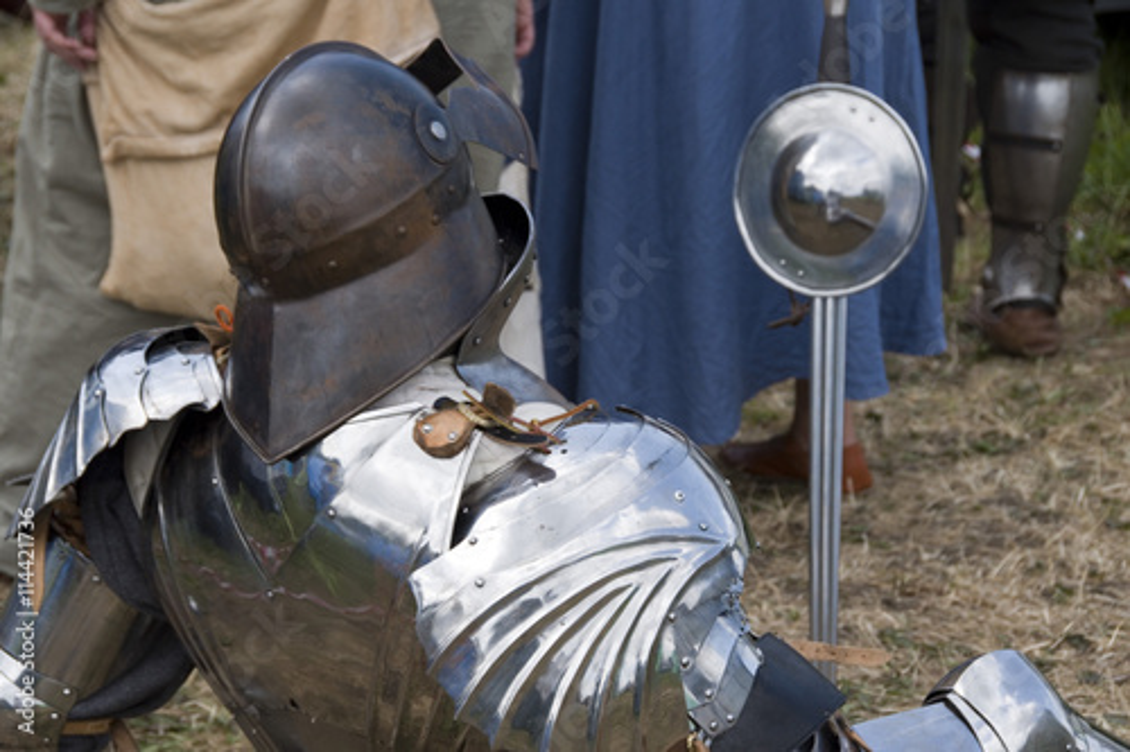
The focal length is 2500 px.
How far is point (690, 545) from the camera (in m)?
2.117
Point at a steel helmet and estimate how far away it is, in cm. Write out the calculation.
Pixel: (351, 231)
Edge pixels: (279, 457), (437, 41)
Size in the image = sqrt((437 - 279)^2 + (457 - 41)^2) = 445 px
Actual size ≈ 38.5 cm
Depth = focal length * actual size / size in the image = 2500 * 38.5 / 445 = 216.3 cm
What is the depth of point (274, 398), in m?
2.170
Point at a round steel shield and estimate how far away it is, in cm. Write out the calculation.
Pixel: (830, 190)
Edge pixels: (823, 294), (837, 84)
Size in the image = sqrt((837 - 823)^2 + (294 - 84)^2) = 210 px
Actual size ≈ 22.6 cm
Depth = focal length * actual size / size in the image = 2500 * 22.6 / 210 = 269.0 cm
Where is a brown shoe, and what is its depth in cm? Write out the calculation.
Pixel: (794, 461)
Edge pixels: (719, 452), (868, 470)
Size in the image = sqrt((868 - 719)^2 + (470 - 452)^2) = 150 px
Actual size ≈ 21.7 cm
Depth = focal length * actual size / size in the image = 2500 * 21.7 / 150 = 361.7 cm
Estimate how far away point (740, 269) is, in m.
3.306
